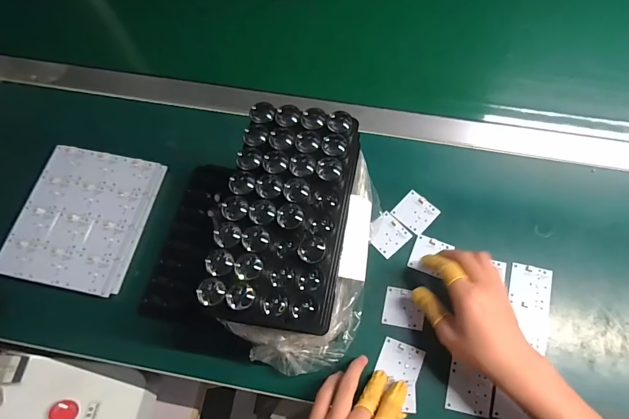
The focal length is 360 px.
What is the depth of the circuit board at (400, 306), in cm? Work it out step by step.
Edges: (383, 309), (423, 316)
Real size ≈ 4.8 cm
Size in pixels = √((423 - 383)² + (316 - 309)²) = 41 px
Depth = focal length × real size / size in pixels = 360 × 4.8 / 41 = 42.1 cm
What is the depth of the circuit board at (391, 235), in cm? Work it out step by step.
Edges: (373, 221), (401, 248)
Real size ≈ 4.9 cm
Size in pixels = √((401 - 373)² + (248 - 221)²) = 39 px
Depth = focal length × real size / size in pixels = 360 × 4.9 / 39 = 45.2 cm
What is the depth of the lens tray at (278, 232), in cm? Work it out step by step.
Edges: (297, 108), (260, 327)
Real size ≈ 19.8 cm
Size in pixels = √((297 - 260)² + (327 - 108)²) = 222 px
Depth = focal length × real size / size in pixels = 360 × 19.8 / 222 = 32.1 cm
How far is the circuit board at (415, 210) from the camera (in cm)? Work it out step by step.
Edges: (401, 199), (429, 225)
Real size ≈ 4.9 cm
Size in pixels = √((429 - 401)² + (225 - 199)²) = 38 px
Depth = focal length × real size / size in pixels = 360 × 4.9 / 38 = 46.4 cm
